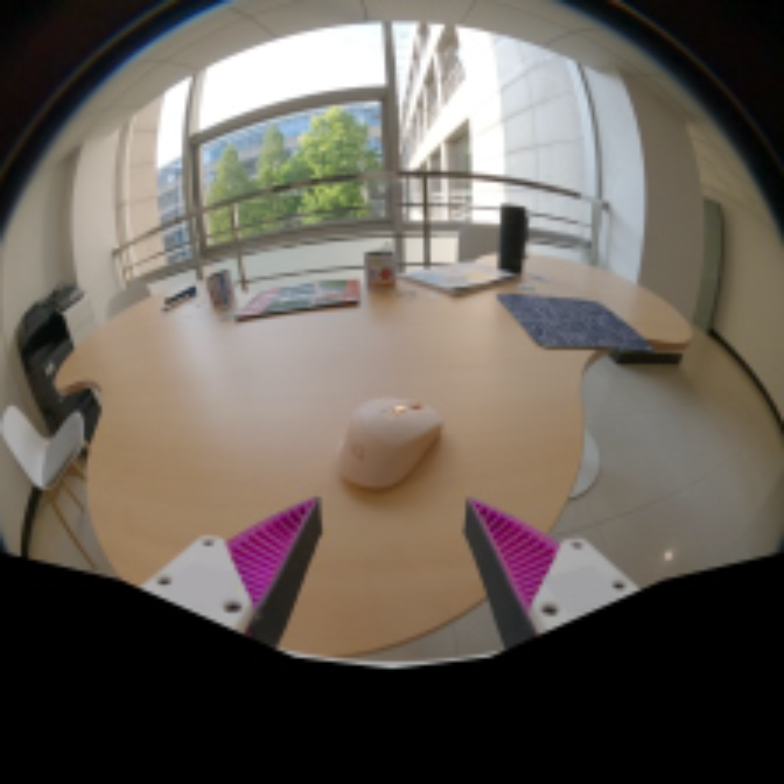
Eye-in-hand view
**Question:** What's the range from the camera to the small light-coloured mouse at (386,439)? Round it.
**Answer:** The camera is 25 centimeters from the small light-coloured mouse at (386,439).

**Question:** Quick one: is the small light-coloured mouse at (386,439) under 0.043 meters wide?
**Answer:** No.

